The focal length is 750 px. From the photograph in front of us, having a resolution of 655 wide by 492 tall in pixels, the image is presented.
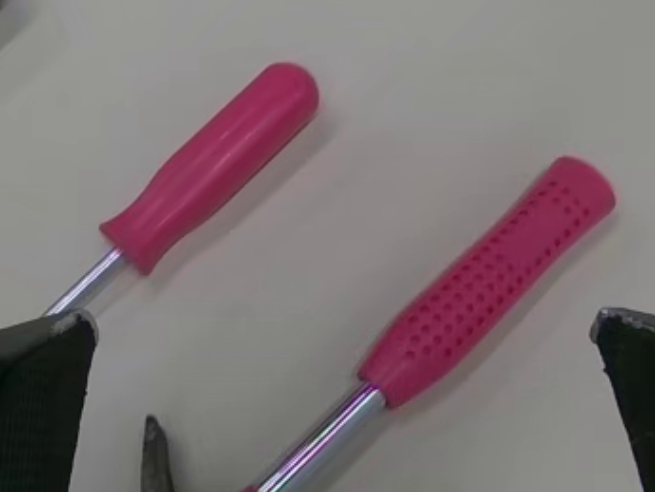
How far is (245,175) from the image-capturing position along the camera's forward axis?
24.2 centimetres

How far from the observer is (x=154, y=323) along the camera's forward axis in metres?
0.230

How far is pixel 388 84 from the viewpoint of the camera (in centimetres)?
26.8

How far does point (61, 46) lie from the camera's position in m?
0.272

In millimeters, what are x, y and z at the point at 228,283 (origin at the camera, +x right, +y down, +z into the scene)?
(-32, 12, 236)

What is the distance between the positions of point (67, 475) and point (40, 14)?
23.4 centimetres

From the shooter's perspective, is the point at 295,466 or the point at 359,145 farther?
the point at 359,145

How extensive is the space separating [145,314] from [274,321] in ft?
0.134

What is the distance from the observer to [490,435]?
218 mm

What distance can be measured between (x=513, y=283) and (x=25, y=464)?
174 millimetres

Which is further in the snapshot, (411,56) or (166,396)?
(411,56)

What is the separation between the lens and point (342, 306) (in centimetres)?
23.4

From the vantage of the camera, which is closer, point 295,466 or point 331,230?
point 295,466

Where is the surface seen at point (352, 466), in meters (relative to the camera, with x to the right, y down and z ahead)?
(0.007, 0.064, 0.214)

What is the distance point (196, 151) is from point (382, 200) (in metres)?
0.063

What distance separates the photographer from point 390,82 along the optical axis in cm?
26.8

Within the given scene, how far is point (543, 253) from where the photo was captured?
22.9 centimetres
